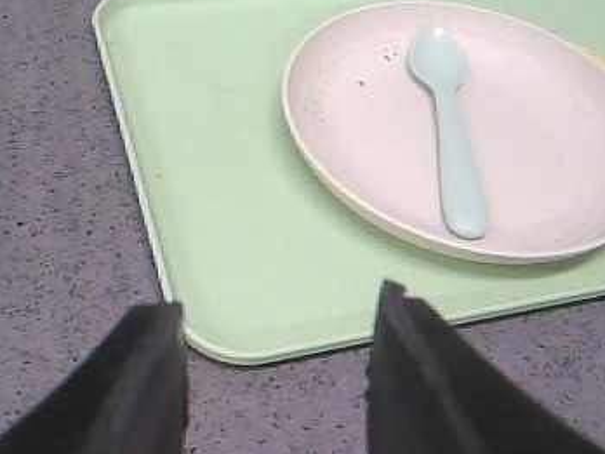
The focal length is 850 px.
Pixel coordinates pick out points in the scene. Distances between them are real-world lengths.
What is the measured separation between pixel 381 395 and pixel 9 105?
378 mm

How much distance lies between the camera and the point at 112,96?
0.439 metres

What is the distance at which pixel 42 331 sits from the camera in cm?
35.9

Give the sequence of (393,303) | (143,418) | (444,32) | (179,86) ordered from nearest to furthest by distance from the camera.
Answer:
(143,418) → (393,303) → (179,86) → (444,32)

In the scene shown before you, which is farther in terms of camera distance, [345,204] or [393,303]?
[345,204]

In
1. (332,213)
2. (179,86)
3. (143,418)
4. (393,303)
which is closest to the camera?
(143,418)

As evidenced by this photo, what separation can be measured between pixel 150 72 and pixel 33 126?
0.244 ft

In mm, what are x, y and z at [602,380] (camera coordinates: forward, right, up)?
(387, 131, -66)

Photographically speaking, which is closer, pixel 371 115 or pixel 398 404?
pixel 398 404

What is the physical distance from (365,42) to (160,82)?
12.6 centimetres

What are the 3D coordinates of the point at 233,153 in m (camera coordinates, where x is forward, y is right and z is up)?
(0.442, -0.036, 0.038)

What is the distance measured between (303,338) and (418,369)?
27.7 cm

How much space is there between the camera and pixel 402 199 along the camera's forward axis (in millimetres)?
431

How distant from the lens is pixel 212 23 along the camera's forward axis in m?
0.514

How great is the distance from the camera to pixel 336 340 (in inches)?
14.26

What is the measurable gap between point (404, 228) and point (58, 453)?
1.036ft

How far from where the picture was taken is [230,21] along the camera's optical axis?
20.40 inches

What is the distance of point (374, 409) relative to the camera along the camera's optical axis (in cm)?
11.8

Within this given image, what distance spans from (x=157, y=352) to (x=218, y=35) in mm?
426

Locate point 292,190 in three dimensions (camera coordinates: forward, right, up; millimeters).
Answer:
(430, -5, 18)

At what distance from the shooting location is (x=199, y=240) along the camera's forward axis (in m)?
0.400

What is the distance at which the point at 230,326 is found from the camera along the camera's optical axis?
372mm

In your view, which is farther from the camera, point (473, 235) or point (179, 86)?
point (179, 86)
